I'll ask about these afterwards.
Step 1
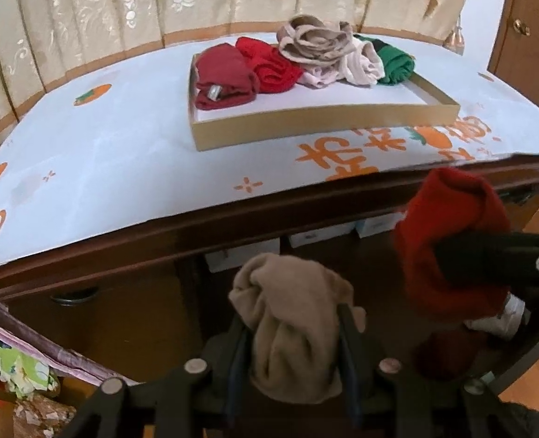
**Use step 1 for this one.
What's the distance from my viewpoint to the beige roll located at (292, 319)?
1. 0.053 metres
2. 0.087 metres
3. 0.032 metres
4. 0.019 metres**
2. 0.087 metres

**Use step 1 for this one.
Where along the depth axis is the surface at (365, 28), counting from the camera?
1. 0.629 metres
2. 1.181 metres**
1. 0.629 metres

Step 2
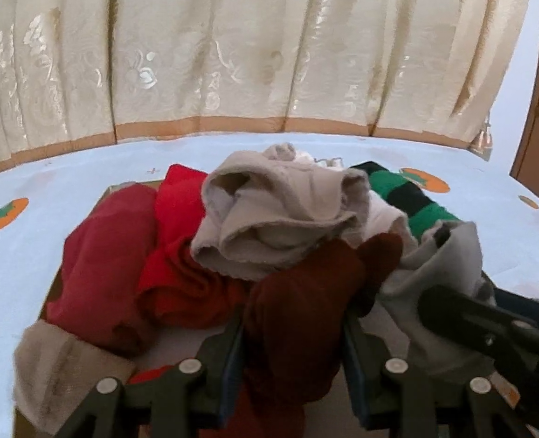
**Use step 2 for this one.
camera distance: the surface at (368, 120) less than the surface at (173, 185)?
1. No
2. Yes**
1. No

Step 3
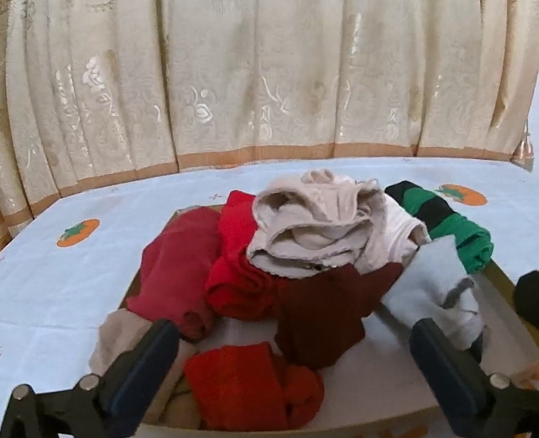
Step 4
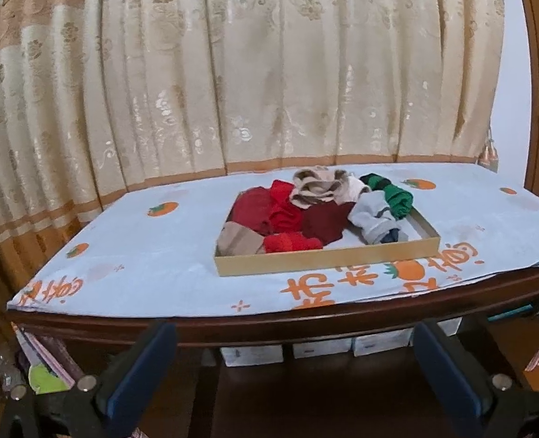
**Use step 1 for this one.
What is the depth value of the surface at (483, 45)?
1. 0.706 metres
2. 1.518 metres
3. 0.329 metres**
1. 0.706 metres

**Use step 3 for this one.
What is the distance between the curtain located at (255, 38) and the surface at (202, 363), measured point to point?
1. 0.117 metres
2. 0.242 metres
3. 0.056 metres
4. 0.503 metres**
4. 0.503 metres

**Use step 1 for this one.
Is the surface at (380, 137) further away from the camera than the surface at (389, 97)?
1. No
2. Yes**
1. No

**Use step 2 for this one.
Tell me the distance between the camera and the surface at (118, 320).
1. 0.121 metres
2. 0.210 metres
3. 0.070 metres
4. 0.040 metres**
1. 0.121 metres

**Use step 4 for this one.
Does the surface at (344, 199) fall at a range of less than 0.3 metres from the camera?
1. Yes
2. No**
2. No

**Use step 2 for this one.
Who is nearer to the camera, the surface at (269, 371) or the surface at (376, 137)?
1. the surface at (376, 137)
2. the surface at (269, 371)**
2. the surface at (269, 371)

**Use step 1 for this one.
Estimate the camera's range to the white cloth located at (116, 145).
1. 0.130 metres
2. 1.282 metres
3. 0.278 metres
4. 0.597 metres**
3. 0.278 metres

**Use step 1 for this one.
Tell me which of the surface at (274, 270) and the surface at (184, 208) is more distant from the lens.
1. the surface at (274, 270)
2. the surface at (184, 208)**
2. the surface at (184, 208)

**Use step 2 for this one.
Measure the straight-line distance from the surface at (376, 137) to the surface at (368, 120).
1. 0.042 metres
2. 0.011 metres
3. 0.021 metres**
1. 0.042 metres

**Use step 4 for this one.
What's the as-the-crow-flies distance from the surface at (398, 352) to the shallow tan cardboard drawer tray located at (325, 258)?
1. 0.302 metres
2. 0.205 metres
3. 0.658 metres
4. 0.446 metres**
2. 0.205 metres

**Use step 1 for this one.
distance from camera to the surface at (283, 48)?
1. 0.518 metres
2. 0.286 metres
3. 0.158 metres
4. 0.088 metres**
2. 0.286 metres

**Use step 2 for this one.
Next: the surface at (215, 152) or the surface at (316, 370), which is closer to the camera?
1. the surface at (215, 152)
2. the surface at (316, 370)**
2. the surface at (316, 370)

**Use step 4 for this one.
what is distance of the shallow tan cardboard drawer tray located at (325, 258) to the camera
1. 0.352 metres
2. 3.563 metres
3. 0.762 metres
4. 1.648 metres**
1. 0.352 metres

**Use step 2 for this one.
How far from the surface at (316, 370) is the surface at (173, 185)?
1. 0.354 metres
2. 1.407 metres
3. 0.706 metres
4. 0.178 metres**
4. 0.178 metres

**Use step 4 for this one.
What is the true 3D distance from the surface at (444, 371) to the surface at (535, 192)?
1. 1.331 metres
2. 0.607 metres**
1. 1.331 metres

